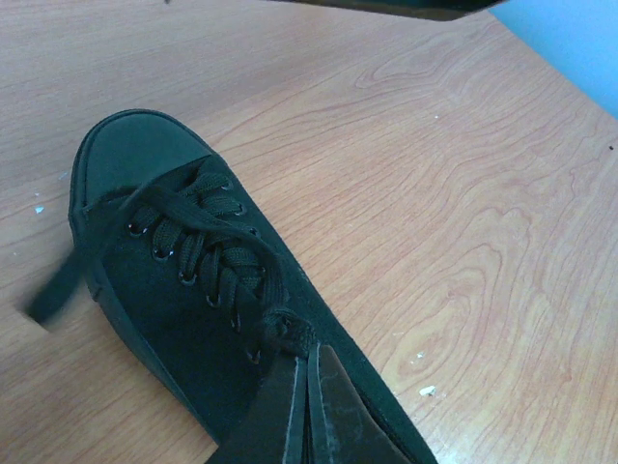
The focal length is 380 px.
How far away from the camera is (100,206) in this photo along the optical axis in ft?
0.557

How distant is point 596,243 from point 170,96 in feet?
1.236

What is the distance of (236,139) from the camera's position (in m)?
0.261

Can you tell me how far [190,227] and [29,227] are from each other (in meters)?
0.093

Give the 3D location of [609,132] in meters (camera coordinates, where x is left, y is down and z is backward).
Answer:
(-0.368, -0.122, -0.451)

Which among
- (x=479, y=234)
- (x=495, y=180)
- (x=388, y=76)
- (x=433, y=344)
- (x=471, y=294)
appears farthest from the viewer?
(x=388, y=76)

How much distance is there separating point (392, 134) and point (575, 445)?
248mm

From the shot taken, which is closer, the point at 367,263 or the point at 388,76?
the point at 367,263

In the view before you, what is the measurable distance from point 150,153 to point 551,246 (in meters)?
0.314

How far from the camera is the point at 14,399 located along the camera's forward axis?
155mm

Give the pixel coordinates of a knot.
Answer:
[287, 330]

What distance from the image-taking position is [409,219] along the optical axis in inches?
10.88

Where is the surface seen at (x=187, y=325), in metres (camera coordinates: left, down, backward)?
(0.049, 0.038, -0.157)

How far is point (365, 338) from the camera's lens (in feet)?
0.718

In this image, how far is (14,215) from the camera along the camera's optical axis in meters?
0.190

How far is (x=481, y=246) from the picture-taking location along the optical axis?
286 mm

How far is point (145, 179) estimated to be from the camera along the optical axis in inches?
6.93

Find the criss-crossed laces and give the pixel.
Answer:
[209, 251]

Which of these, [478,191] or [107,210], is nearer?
[107,210]
